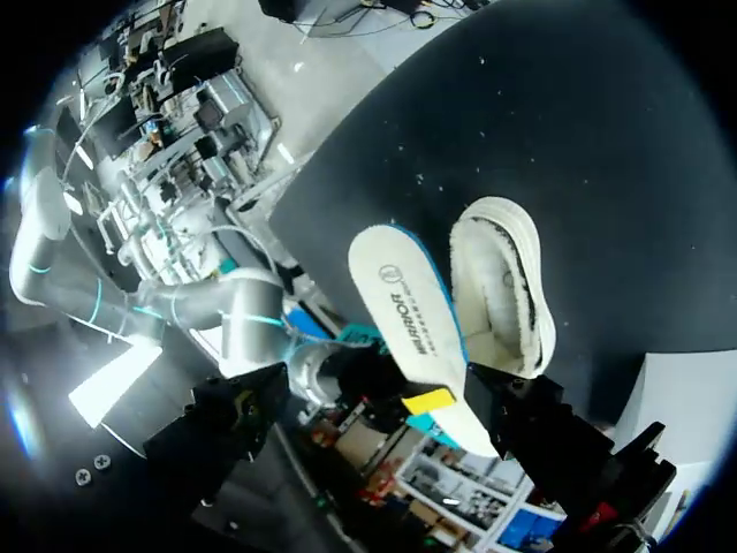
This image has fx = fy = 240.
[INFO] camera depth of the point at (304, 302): 1.420 m
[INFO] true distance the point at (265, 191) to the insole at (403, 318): 1.362 m
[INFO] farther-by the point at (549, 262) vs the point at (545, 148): 0.067 m
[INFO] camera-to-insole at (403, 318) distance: 0.158 m
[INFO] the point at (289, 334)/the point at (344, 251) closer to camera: the point at (289, 334)
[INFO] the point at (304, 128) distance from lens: 1.287 m
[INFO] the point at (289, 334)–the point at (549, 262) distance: 0.376 m
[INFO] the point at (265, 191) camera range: 1.227 m
